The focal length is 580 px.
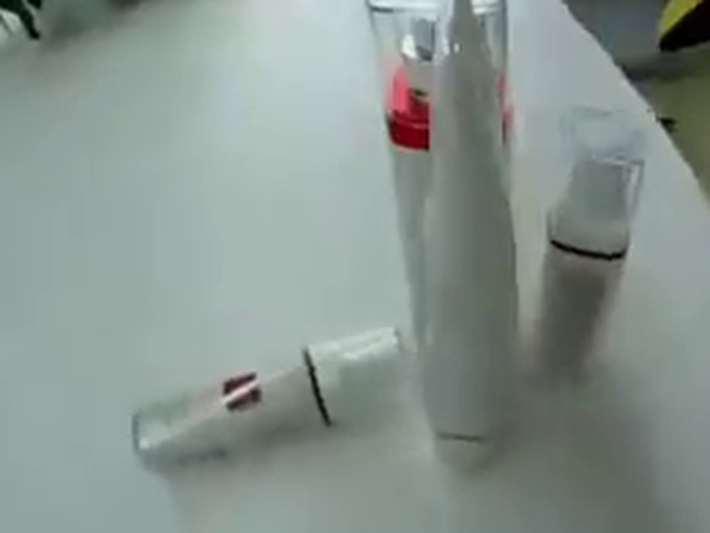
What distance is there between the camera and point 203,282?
1.044 ft

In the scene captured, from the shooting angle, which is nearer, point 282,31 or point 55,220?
point 55,220

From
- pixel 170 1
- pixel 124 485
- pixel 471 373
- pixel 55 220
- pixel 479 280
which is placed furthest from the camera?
pixel 170 1

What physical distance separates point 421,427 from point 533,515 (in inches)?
2.43

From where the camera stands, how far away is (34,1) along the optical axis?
67.6 cm

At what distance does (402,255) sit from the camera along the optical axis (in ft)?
1.02

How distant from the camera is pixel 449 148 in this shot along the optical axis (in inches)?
5.40

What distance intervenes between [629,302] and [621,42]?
1.19 meters

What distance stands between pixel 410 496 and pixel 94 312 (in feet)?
0.70

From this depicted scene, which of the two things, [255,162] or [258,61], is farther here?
[258,61]

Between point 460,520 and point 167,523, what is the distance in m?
0.12

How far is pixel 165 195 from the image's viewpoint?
384 millimetres

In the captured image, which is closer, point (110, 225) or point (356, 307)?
point (356, 307)

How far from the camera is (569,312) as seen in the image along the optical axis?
211 millimetres

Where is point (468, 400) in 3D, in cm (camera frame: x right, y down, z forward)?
(3.8, 4.3, 18.5)

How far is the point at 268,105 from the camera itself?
0.44m

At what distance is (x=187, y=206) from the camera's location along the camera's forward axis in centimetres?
36.9

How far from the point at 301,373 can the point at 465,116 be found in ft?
0.45

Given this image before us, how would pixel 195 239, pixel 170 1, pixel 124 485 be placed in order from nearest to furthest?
pixel 124 485, pixel 195 239, pixel 170 1

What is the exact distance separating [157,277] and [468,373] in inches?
8.49

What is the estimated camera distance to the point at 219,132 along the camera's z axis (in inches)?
16.80

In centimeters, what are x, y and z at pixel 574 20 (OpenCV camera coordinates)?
(21.3, -24.0, 49.2)

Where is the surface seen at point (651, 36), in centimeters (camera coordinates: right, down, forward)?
(73.1, -58.5, 120.9)
